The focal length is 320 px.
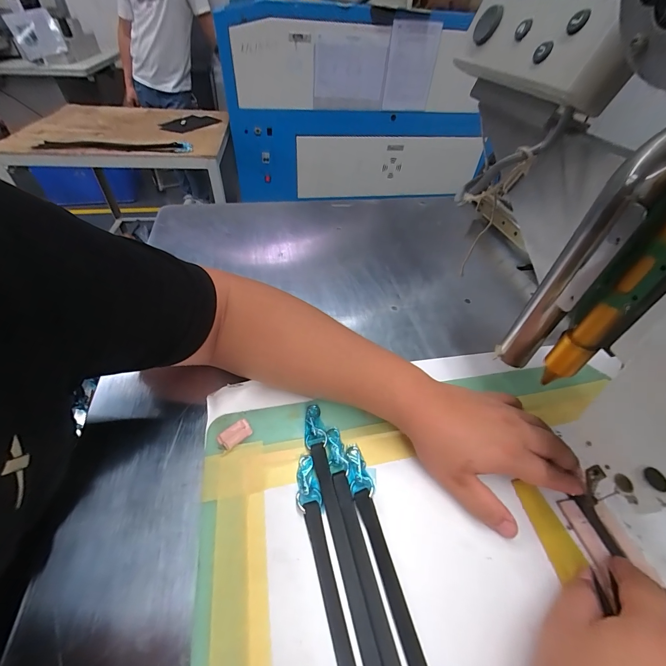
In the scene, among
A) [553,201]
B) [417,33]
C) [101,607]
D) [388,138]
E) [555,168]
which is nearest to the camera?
[101,607]

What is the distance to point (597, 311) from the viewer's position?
0.243 m

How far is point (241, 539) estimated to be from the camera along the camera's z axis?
0.844 ft

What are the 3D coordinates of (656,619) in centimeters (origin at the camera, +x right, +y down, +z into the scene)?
(19.2, 17.0, 18.8)

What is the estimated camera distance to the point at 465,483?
27.0cm

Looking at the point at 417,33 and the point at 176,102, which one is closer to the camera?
the point at 417,33

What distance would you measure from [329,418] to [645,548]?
0.949ft

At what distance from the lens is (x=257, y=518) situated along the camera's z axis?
10.55 inches

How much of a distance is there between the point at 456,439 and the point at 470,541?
0.085 metres

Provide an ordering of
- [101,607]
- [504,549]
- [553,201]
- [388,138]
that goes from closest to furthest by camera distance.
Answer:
[101,607]
[504,549]
[553,201]
[388,138]

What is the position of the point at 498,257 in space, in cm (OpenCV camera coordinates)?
(31.9, -14.6, 60.7)

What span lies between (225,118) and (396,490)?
5.633 feet

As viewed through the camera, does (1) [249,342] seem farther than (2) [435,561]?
Yes

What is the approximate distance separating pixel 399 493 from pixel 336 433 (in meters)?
0.079

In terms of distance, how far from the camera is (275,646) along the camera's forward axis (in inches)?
8.58

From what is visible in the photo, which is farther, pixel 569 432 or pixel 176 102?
pixel 176 102

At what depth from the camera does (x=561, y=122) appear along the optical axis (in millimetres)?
254

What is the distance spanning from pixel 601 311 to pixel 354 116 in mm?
1516

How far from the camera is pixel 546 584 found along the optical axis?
9.70 inches

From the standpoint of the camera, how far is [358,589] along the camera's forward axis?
9.40 inches

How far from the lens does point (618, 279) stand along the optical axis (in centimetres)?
22.7

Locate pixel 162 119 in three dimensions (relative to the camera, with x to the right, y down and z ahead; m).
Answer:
(-0.782, -0.980, 1.446)

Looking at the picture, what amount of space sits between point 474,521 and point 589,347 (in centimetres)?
17.6
